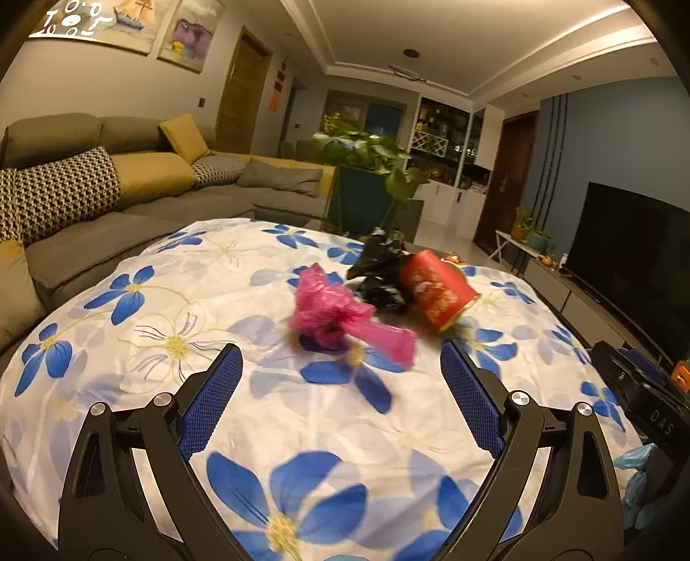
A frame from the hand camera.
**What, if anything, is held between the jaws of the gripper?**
Nothing; the jaws are empty.

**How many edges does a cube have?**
Twelve edges

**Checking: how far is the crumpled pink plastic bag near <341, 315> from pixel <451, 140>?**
about 5.11 metres

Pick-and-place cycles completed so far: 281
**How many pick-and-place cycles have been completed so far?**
A total of 281 pick-and-place cycles have been completed so far.

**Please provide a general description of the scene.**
The photo shows a living room with a table covered by a white cloth with blue flowers, on which lie a crumpled pink bag, a crumpled black bag and a red container. A grey sofa with patterned and yellow cushions stands on the left, and a large dark television is on the right. A leafy green plant, cabinets and doors are visible in the background.

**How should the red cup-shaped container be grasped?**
It should be gripped gently around its sides, as excessive pressure could crush it.

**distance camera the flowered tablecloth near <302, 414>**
about 0.16 metres

